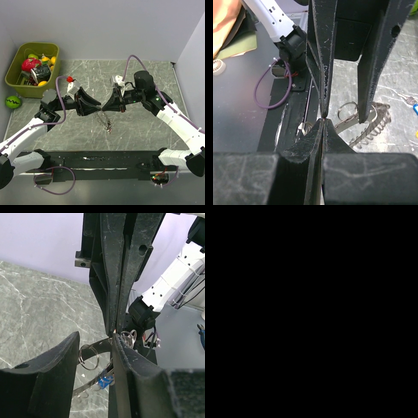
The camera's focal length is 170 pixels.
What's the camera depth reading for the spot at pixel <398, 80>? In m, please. 0.485
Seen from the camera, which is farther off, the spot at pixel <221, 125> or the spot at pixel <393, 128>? spot at pixel <221, 125>
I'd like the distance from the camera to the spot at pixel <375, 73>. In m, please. 0.137
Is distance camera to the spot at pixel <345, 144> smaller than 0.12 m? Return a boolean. true
